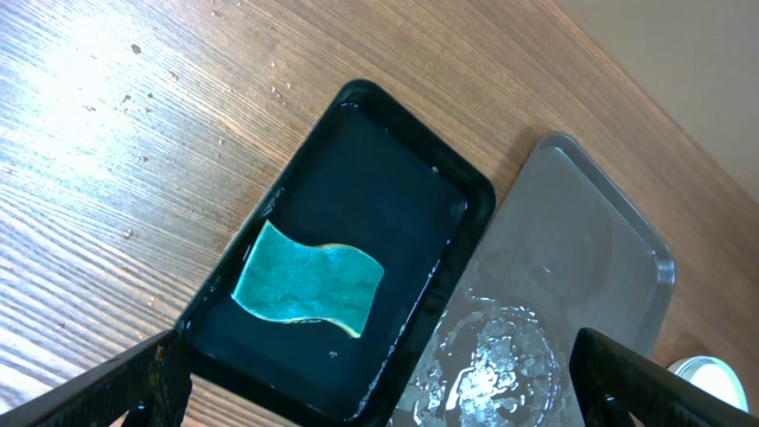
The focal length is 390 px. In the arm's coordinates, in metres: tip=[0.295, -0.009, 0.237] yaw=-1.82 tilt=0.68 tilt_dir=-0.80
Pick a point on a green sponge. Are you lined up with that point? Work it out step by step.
Green sponge: at (304, 282)
Spot straight below the gripper: (267, 285)
Error right in the image ≈ 0.029 m
Error up in the image ≈ 0.001 m
Image right, in the arm's axes = (cos(yaw), sin(yaw)) = (cos(-1.82), sin(-1.82)) = (-0.247, -0.969)
Image up, in the arm's axes = (-sin(yaw), cos(yaw)) = (0.969, -0.247)
Move = error right · image right + error up · image up = 0.029 · (-0.247, -0.969) + 0.001 · (0.969, -0.247) = (-0.006, -0.028) m
Target = tip + move = (0.295, -0.009) + (-0.006, -0.028) = (0.289, -0.037) m
Distance to move = √((-0.006)² + (-0.028)²) = 0.029 m
Lined up (within 0.02 m)? 0.029 ≥ 0.02, so no
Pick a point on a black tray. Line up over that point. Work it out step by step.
Black tray: at (377, 191)
Spot straight below the gripper: (267, 285)
Error right in the image ≈ 0.102 m
Error up in the image ≈ 0.086 m
Image right, in the arm's axes = (cos(yaw), sin(yaw)) = (cos(-1.82), sin(-1.82)) = (-0.247, -0.969)
Image up, in the arm's axes = (-sin(yaw), cos(yaw)) = (0.969, -0.247)
Move = error right · image right + error up · image up = 0.102 · (-0.247, -0.969) + 0.086 · (0.969, -0.247) = (0.058, -0.120) m
Target = tip + move = (0.295, -0.009) + (0.058, -0.120) = (0.353, -0.129) m
Distance to move = √(0.058² + (-0.120)²) = 0.133 m
Lined up already (within 0.02 m)? 0.133 ≥ 0.02, so no
